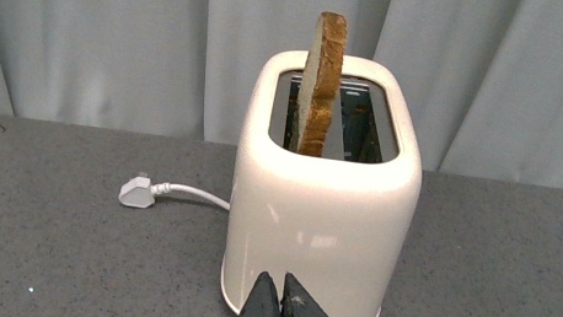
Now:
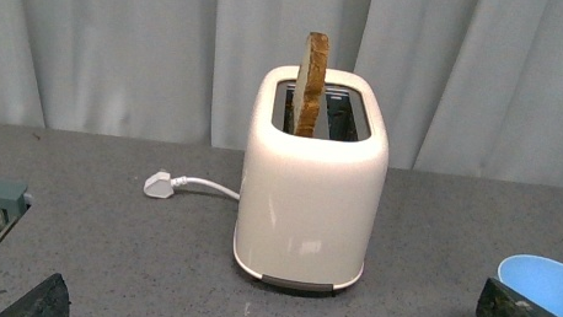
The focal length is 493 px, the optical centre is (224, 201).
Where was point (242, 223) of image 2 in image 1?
[231, 254]
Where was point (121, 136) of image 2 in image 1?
[99, 127]
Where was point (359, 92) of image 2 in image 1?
[383, 88]
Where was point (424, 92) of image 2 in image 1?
[458, 82]
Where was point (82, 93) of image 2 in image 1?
[54, 77]
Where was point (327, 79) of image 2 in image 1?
[343, 71]
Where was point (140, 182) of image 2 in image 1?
[116, 187]
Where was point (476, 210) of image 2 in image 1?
[514, 226]
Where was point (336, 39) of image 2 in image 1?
[353, 21]
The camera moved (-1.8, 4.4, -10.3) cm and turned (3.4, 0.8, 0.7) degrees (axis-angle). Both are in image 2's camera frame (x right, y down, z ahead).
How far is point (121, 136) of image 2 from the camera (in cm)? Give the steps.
Match in image 1: (99, 127)
Lens distortion: small
Without the rotation = (99, 127) rotated by (-3.4, -0.8, -0.7) degrees = (92, 158)
Disparity in x = 92 - 121 = -29 px
Pixels from centre = 92 - 224 = -132 px
Depth = (focal length * move right - pixels from centre * move ahead) / disparity = (493 * (-1.8) - (-132) * (-10.3)) / (-29) = (-887.4 - 1359.6) / (-29) = -2247 / (-29) = 77.5 cm
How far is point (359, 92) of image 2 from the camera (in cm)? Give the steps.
Match in image 1: (383, 88)
Lens distortion: small
Without the rotation = (383, 88) rotated by (-3.4, -0.8, -0.7) degrees = (372, 117)
Disparity in y = 117 - 92 = 25 px
Pixels from centre = 117 - 201 = -84 px
Depth = (focal length * move down - pixels from centre * move ahead) / disparity = (493 * 4.4 - (-84) * (-10.3)) / 25 = (2169.2 - 865.2) / 25 = 1304 / 25 = 52.2 cm
